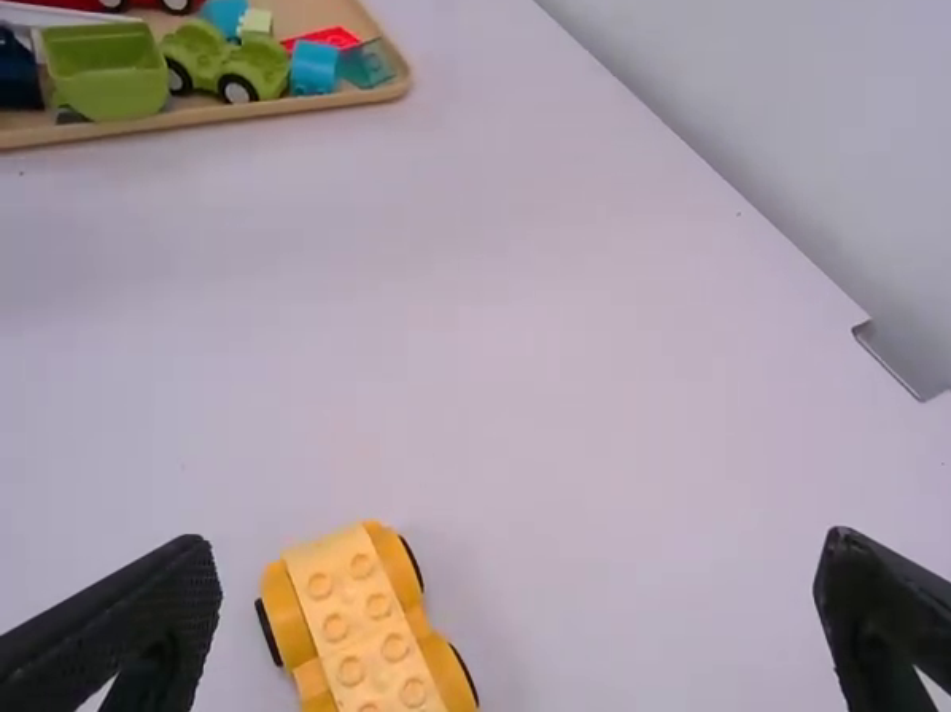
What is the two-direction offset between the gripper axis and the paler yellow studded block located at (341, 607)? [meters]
0.062 meters left and 0.112 meters down
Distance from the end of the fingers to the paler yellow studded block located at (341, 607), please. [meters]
Around 0.155 meters
